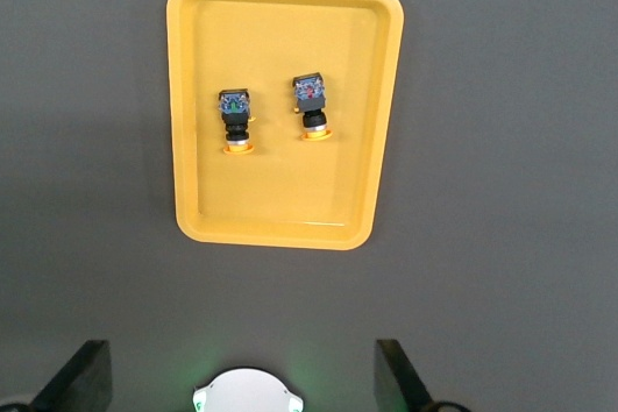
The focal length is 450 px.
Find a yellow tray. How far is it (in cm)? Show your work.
Position in the image: (249, 35)
Endpoints: (171, 108), (388, 119)
Apparent span = sqrt((388 - 171)^2 + (119 - 108)^2) = 217 px
Real span: about 26.5 cm
Distance from the camera = focal length * real span / apparent span = 450 * 26.5 / 217 = 55.0 cm
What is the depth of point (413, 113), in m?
0.569
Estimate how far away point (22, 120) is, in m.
0.599
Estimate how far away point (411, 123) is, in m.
0.575
